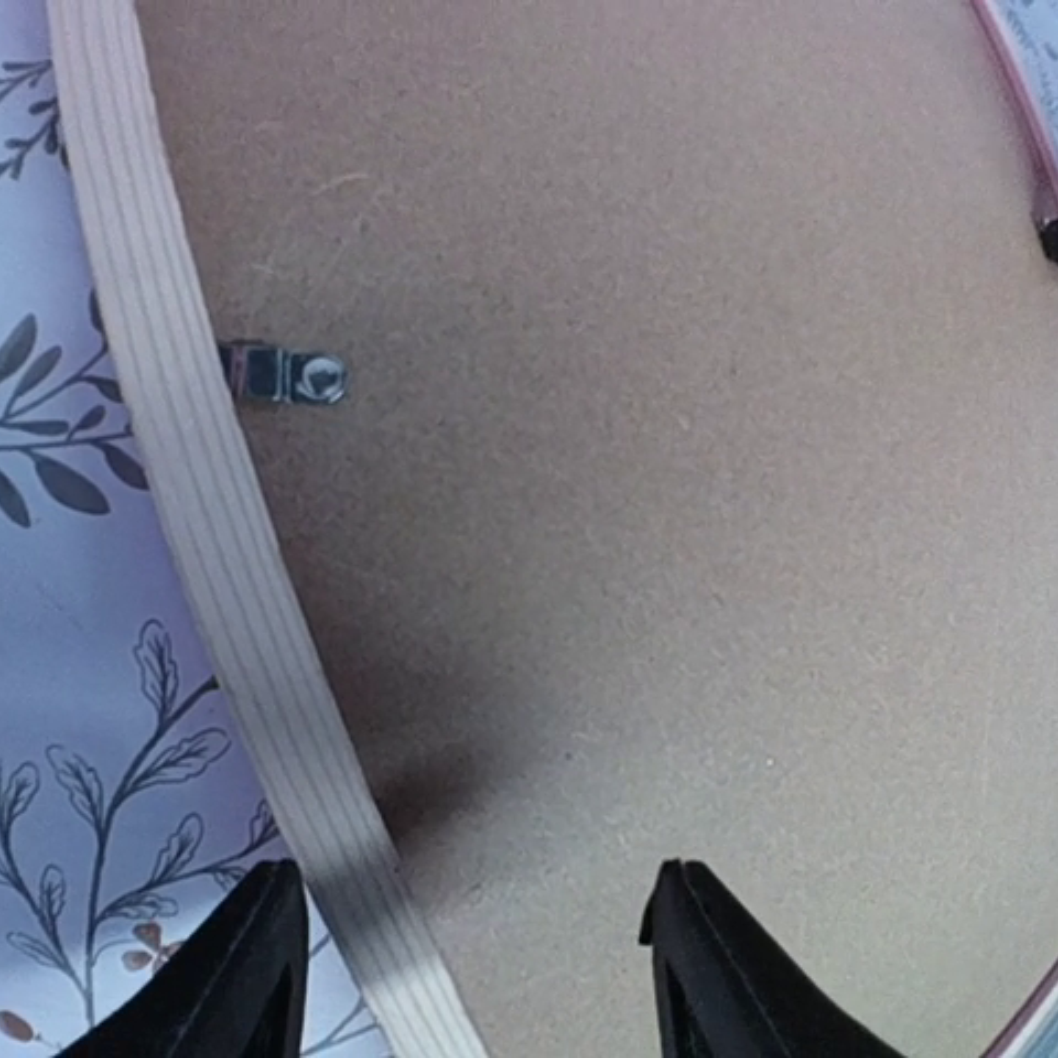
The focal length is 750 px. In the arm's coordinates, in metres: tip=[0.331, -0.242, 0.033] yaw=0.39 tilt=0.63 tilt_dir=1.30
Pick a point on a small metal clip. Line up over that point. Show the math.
Small metal clip: at (261, 373)
Where the gripper would land: (420, 838)
Offset right in the image ≈ -0.025 m
Offset up in the image ≈ 0.075 m
Image right, in the arm's axes = (cos(yaw), sin(yaw)) = (cos(0.39), sin(0.39)) = (0.925, 0.380)
Image up, in the arm's axes = (-sin(yaw), cos(yaw)) = (-0.380, 0.925)
Move = offset right × image right + offset up × image up = -0.025 × (0.925, 0.380) + 0.075 × (-0.380, 0.925) = (-0.052, 0.060) m
Goal = tip + move = (0.331, -0.242) + (-0.052, 0.060) = (0.279, -0.182) m
Length of the move = √((-0.052)² + 0.060²) = 0.079 m
Already lined up (within 0.02 m)? 0.079 ≥ 0.02, so no
